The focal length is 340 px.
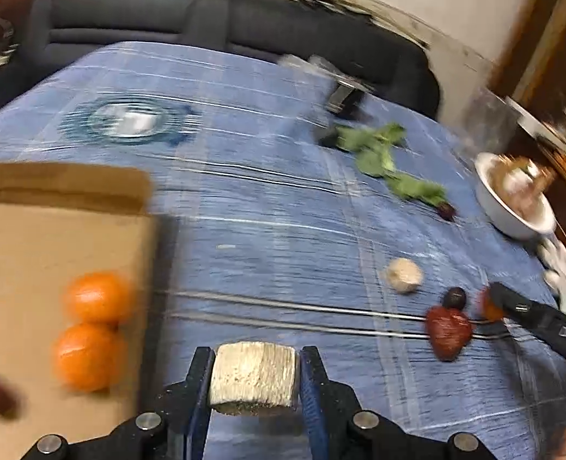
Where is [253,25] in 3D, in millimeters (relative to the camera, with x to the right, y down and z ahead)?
(-94, -783, 1101)

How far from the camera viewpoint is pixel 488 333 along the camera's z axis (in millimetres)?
255

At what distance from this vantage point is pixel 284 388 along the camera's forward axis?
10.1 cm

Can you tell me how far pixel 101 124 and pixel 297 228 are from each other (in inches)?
9.39

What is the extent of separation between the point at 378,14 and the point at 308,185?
1368 millimetres

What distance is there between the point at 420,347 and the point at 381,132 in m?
0.34

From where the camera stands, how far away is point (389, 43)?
1172mm

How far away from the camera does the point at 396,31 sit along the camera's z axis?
1.27 m

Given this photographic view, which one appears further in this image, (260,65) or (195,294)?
(260,65)

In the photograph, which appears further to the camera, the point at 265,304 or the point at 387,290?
the point at 387,290

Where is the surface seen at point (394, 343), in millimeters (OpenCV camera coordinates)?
(81, 78, 220)

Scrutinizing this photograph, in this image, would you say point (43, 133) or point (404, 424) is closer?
point (404, 424)

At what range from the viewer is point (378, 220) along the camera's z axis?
12.41 inches

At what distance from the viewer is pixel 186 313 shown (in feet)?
0.62

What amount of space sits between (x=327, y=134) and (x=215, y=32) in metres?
1.00

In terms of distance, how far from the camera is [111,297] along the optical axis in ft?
0.49

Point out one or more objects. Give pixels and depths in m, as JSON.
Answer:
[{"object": "cardboard box", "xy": [2, 240], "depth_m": 0.174}, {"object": "dark plum", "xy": [455, 298], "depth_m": 0.248}, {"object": "dark sofa", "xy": [204, 24], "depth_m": 1.080}, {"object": "red fruit", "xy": [448, 332], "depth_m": 0.215}]

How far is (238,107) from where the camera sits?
42.0 centimetres
